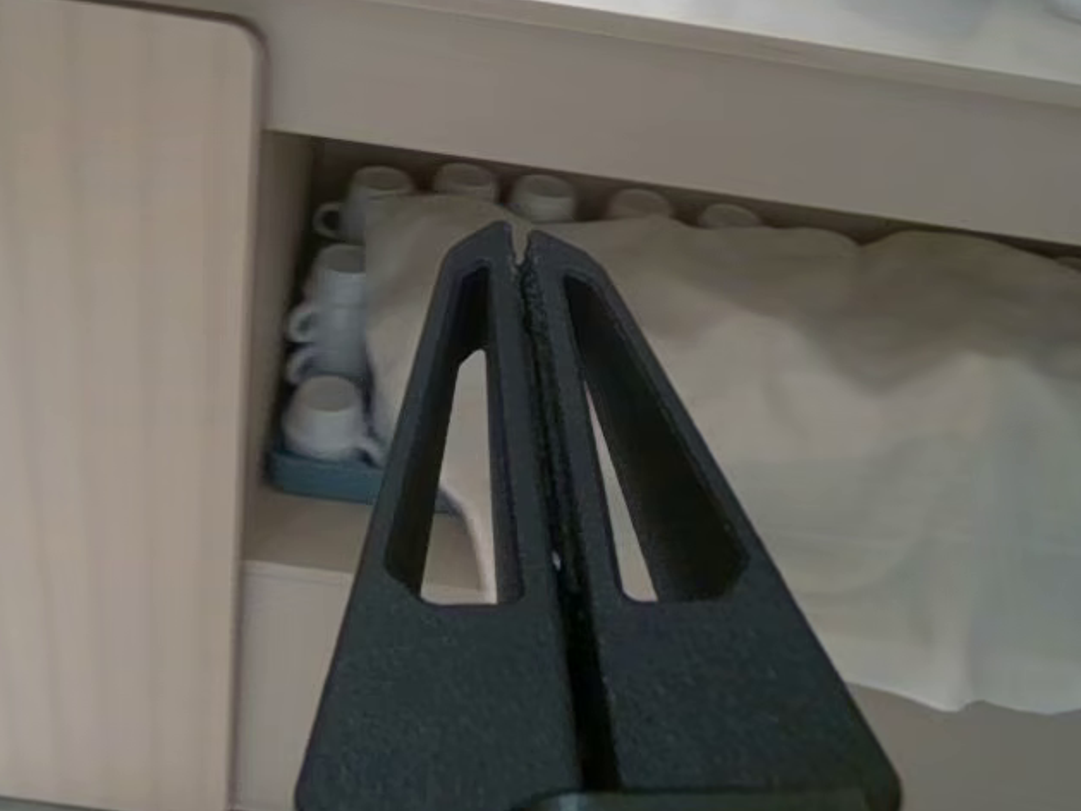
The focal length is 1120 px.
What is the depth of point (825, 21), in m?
0.678
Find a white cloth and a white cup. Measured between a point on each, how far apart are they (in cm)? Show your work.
White cloth: pixel (922, 378), depth ≈ 90.3 cm
White cup: pixel (325, 413), depth ≈ 95.8 cm
Offset across the image ≈ 48.7 cm
Depth offset = 95.8 - 90.3 = 5.5 cm
Straight-line distance = sqrt(offset across the image^2 + depth offset^2) = sqrt(48.7^2 + 5.5^2) = 49.0 cm
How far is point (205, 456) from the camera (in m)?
0.830
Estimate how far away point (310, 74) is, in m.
0.672
